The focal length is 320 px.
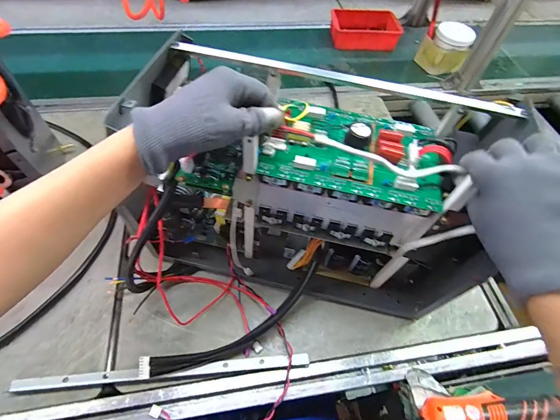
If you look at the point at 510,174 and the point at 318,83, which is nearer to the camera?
the point at 510,174

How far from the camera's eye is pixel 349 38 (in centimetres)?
93.4

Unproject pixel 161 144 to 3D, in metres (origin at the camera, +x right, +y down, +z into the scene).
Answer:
(-0.093, -0.052, 0.248)

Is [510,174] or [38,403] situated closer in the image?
[510,174]

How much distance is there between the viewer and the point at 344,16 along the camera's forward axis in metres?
0.986

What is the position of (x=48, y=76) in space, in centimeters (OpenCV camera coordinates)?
(-59.8, -34.6, 81.3)

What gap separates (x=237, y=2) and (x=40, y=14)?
67.0 centimetres

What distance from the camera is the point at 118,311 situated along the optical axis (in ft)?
1.663

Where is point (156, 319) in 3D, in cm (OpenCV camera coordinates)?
(-19.4, 17.1, 50.2)

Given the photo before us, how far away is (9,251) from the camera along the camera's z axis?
0.231m

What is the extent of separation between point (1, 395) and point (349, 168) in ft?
1.785

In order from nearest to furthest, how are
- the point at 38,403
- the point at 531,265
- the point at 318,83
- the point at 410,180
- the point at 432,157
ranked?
the point at 531,265 → the point at 410,180 → the point at 432,157 → the point at 38,403 → the point at 318,83

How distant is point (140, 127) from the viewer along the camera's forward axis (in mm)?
248

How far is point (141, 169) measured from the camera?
259 mm

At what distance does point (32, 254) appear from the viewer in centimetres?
24.3

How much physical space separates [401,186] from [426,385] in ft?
0.965

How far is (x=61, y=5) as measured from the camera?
3.495 feet

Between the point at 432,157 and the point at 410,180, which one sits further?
the point at 432,157

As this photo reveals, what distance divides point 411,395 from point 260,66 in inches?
18.76

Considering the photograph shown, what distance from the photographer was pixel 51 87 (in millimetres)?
828

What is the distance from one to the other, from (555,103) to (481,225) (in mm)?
986

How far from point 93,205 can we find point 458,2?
148.3 cm

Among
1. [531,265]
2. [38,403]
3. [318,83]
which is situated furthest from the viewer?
[318,83]
